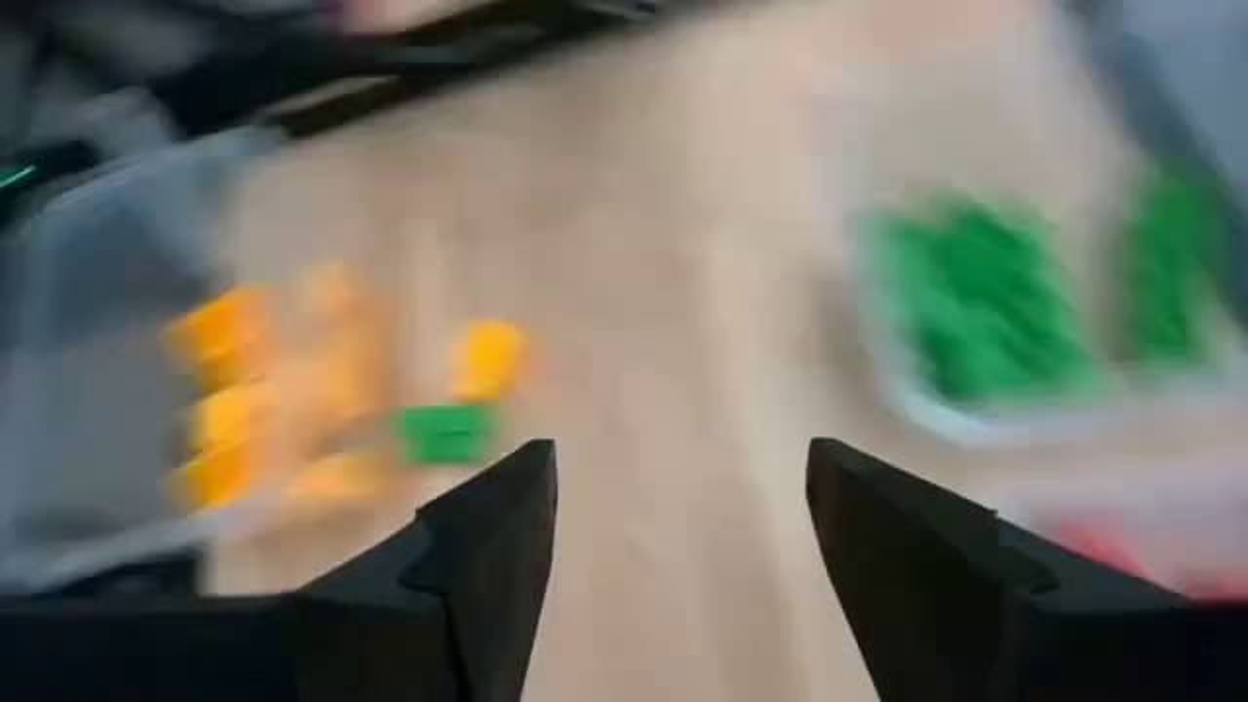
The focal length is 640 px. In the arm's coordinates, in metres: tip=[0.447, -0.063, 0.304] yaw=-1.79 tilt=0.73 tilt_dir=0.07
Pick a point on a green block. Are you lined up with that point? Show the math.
Green block: pixel (449, 429)
Going straight down, the gripper lands at: (766, 539)
Gap right in the image ~ -0.214 m
Gap up in the image ~ 0.076 m
Image right, in the arm's axes = (cos(yaw), sin(yaw)) = (cos(-1.79), sin(-1.79)) = (-0.217, -0.976)
Image up, in the arm's axes = (-sin(yaw), cos(yaw)) = (0.976, -0.217)
Move = gap right * image right + gap up * image up = -0.214 * (-0.217, -0.976) + 0.076 * (0.976, -0.217) = (0.121, 0.192) m
Target = tip + move = (0.447, -0.063) + (0.121, 0.192) = (0.568, 0.129) m
Length of the move = sqrt(0.121**2 + 0.192**2) = 0.227 m
Lined up (within 0.02 m)? 0.227 >= 0.02, so no
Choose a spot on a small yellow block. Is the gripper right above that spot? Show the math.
Small yellow block: pixel (492, 348)
Going straight down, the gripper lands at: (766, 539)
Gap right in the image ~ -0.187 m
Gap up in the image ~ 0.137 m
Image right, in the arm's axes = (cos(yaw), sin(yaw)) = (cos(-1.79), sin(-1.79)) = (-0.217, -0.976)
Image up, in the arm's axes = (-sin(yaw), cos(yaw)) = (0.976, -0.217)
Move = gap right * image right + gap up * image up = -0.187 * (-0.217, -0.976) + 0.137 * (0.976, -0.217) = (0.174, 0.153) m
Target = tip + move = (0.447, -0.063) + (0.174, 0.153) = (0.621, 0.090) m
Length of the move = sqrt(0.174**2 + 0.153**2) = 0.232 m
Lined up (within 0.02 m)? 0.232 >= 0.02, so no
